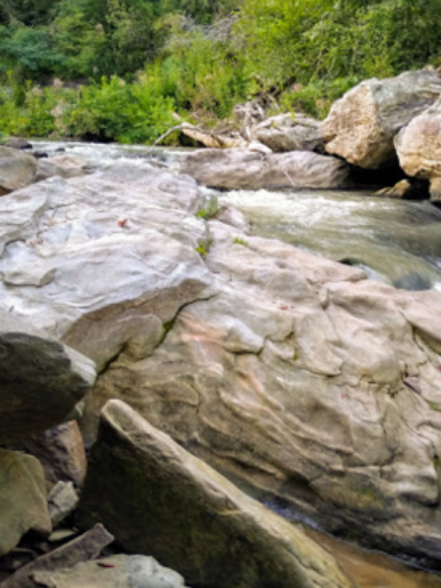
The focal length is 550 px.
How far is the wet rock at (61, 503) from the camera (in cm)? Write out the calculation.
Edge pixels: (59, 480), (59, 524)
Actual size ≈ 19.3 cm
Apparent size = 524 - 480 = 44 px
Depth = focal length · actual size / apparent size = 550 · 19.3 / 44 = 241.2 cm
